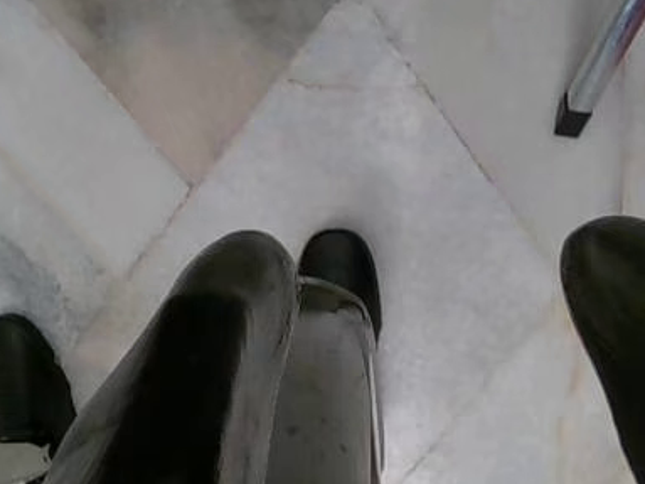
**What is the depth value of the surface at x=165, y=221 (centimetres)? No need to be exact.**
63 centimetres

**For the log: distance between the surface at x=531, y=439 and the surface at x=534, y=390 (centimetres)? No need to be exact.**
5 centimetres

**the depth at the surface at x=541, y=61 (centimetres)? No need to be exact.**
59 centimetres

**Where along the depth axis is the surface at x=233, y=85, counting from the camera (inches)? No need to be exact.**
24 inches

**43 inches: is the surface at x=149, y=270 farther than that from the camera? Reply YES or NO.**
NO

